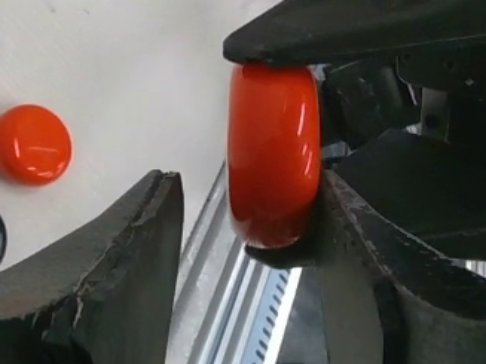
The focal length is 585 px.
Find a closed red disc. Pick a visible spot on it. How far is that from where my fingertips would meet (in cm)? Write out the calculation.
Where the fingertips would meet: pixel (244, 180), depth: about 14.9 cm
Closed red disc: pixel (28, 143), depth: about 33.0 cm
Forward = object depth - fingertip depth = 33.0 - 14.9 = 18.1 cm
Right of the fingertips: about -12.2 cm
Down from the fingertips: about 0.1 cm
Total distance = sqrt(forward^2 + right^2 + down^2) = sqrt(18.1^2 + (-12.2)^2 + 0.1^2) = 21.8 cm
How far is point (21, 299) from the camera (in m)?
0.07
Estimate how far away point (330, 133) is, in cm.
53.6
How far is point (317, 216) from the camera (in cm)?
12.6
